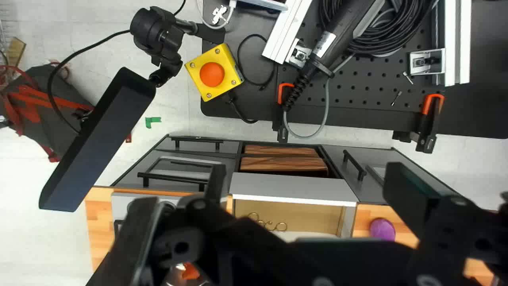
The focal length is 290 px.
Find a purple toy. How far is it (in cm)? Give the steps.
Pixel: (382, 229)
Endpoints: (369, 227), (395, 230)
Apparent size = sqrt((395 - 369)^2 + (230 - 227)^2) = 26 px
Physical size: about 6.6 cm
Depth = focal length * physical size / apparent size = 290 * 6.6 / 26 = 73.6 cm
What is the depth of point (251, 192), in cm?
84.8
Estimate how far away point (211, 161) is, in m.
1.073
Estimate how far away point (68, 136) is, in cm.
121.9
